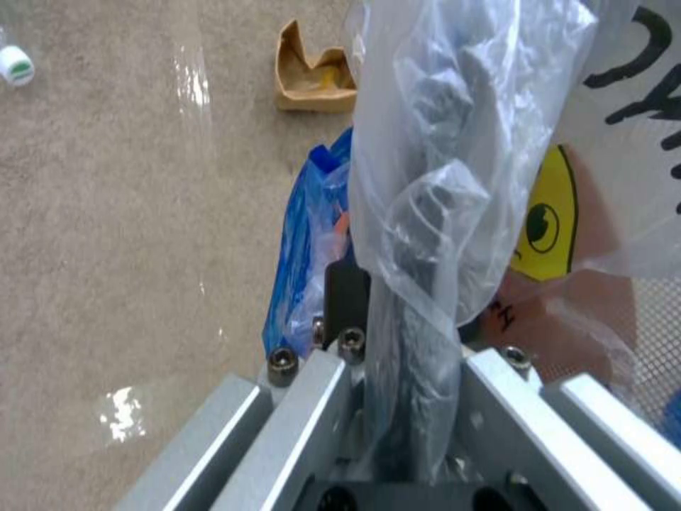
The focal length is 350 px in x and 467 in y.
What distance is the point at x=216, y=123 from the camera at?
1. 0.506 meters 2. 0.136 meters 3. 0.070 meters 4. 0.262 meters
1.
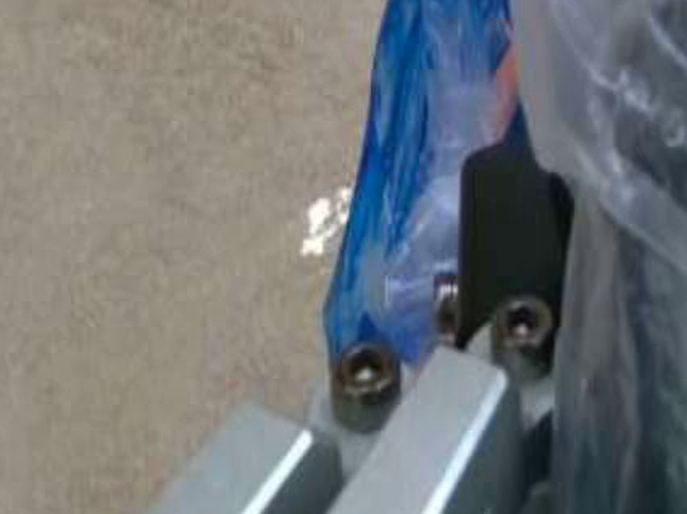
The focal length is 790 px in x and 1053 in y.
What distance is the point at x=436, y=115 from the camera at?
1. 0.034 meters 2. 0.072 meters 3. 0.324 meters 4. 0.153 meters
4.
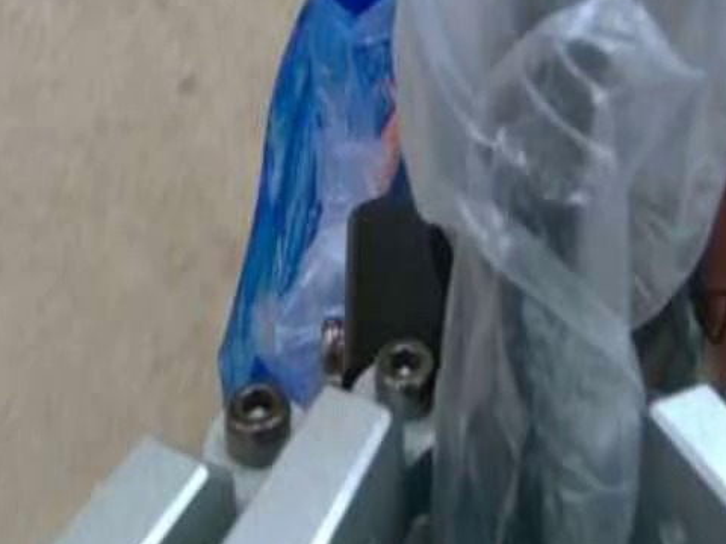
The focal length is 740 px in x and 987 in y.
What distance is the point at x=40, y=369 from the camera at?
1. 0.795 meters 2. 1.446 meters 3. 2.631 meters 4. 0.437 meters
4.
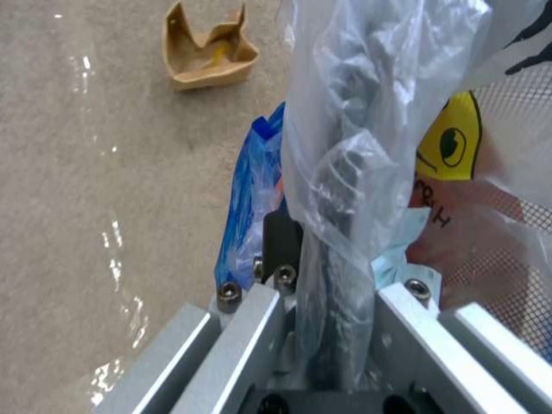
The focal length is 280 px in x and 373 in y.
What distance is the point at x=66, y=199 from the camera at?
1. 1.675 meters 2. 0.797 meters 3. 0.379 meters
3.
